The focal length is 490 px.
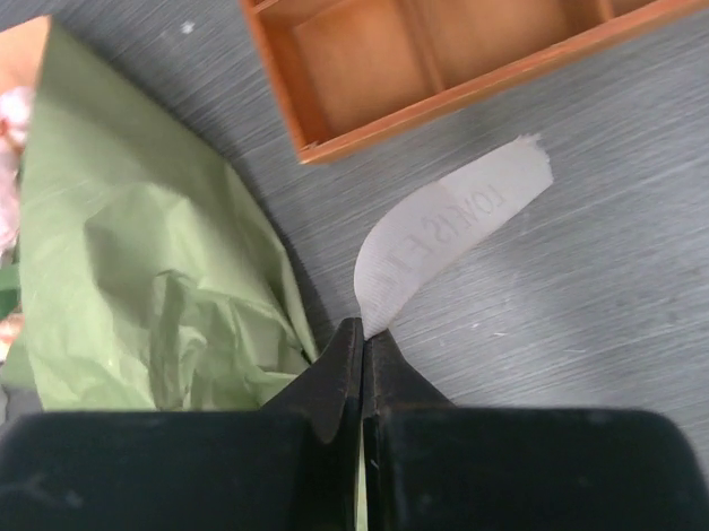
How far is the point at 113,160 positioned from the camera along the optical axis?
0.294 m

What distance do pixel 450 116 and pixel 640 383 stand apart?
0.682 feet

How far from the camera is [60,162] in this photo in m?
0.286

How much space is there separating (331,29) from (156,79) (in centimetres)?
13.7

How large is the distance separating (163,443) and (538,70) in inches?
10.80

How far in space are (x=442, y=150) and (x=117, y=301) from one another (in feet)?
0.706

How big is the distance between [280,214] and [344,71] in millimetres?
105

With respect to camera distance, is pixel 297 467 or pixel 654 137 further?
pixel 654 137

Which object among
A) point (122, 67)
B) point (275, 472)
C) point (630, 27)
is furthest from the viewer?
point (122, 67)

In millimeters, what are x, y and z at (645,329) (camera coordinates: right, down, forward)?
(180, 40, 295)

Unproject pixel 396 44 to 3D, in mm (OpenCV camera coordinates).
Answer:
(26, -134, 298)

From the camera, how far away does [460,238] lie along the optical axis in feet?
0.468

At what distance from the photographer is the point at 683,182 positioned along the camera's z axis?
0.271m

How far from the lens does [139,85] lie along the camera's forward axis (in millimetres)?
361

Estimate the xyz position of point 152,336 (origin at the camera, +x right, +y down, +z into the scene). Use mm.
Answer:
(-120, 42, 294)

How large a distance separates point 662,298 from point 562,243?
0.068 meters

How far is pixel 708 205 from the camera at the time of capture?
270 mm

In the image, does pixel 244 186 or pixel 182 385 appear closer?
pixel 182 385

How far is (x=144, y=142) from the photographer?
12.18 inches

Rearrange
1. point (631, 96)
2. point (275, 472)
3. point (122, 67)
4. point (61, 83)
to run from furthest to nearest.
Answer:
point (122, 67) > point (61, 83) > point (631, 96) > point (275, 472)

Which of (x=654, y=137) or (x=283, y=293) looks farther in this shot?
(x=283, y=293)

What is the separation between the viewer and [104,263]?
11.33 inches

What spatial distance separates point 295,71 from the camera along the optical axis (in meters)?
0.303
